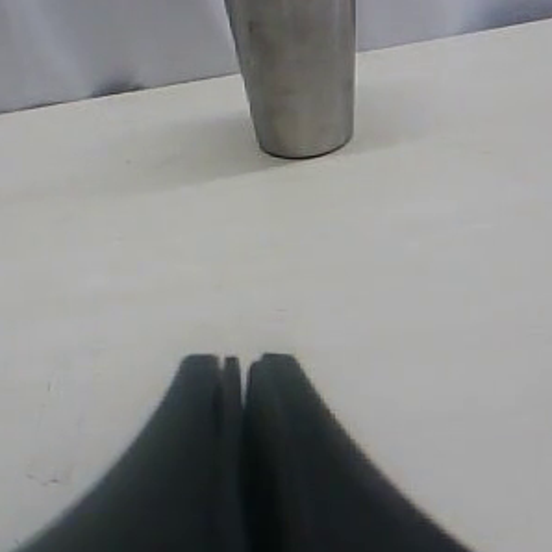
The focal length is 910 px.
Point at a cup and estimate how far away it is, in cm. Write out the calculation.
Location: (293, 19)
Edges: (228, 21), (354, 21)
Apparent span = 354 - 228 = 126 px
Actual span ≈ 7.3 cm
Distance from the camera = focal length * actual span / apparent span = 910 * 7.3 / 126 = 52.7 cm
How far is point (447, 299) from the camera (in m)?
0.42
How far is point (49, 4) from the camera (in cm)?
64.4
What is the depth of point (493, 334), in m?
0.40
